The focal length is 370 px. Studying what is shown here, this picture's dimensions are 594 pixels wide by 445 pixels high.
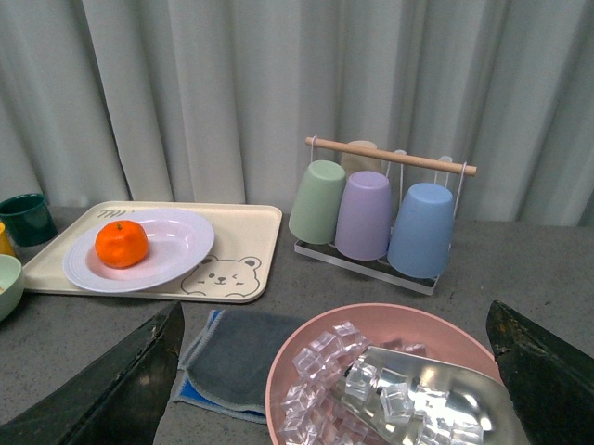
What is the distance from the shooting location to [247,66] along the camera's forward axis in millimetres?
614

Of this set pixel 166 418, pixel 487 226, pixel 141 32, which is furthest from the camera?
pixel 487 226

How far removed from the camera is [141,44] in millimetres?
598

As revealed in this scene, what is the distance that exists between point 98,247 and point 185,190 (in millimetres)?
231

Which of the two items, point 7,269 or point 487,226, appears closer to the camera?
point 7,269

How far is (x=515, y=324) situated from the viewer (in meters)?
0.088

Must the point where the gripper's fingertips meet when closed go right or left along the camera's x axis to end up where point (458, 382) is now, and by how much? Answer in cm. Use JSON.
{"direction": "right", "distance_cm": 12.2}

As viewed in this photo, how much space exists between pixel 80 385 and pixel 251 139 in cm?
64.5

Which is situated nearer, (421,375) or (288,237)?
(421,375)

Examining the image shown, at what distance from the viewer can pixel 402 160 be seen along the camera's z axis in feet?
1.744

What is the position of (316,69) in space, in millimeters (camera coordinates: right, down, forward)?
(30, -256, 599)

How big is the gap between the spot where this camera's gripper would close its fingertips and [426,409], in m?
0.244

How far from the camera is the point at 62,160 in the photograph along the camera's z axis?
2.376 ft

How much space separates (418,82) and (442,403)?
53.7 cm

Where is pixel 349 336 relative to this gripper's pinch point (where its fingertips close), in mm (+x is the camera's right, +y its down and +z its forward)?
(42, 84, 256)

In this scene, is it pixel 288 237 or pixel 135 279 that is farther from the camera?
pixel 288 237

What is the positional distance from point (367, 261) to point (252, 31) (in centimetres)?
40.6

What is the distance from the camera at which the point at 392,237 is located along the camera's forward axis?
49.4cm

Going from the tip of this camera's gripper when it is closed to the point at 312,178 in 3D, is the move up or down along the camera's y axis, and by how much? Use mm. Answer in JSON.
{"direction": "up", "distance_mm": 90}

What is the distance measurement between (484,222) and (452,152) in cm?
16.3

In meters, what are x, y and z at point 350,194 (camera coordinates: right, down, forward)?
(0.069, -0.043, 0.484)

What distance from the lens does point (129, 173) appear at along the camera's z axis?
0.705 metres

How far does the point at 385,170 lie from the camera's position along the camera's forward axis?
58.3cm

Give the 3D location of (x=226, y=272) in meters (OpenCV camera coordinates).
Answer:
(-0.110, 0.070, 0.575)

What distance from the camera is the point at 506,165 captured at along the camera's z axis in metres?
0.678

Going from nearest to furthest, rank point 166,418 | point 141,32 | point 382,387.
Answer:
1. point 382,387
2. point 166,418
3. point 141,32

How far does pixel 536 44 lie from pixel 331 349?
0.572 metres
